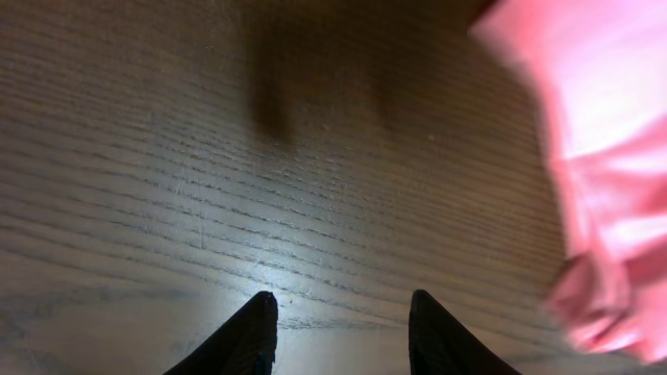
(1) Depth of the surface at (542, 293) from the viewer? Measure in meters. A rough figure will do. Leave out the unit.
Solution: 0.19
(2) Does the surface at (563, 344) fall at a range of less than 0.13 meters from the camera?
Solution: no
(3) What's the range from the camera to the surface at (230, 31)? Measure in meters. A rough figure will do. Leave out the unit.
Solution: 0.12
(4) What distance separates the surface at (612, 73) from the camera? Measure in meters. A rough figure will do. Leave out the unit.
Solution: 0.15
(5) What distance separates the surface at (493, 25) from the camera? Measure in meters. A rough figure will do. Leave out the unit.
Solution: 0.14
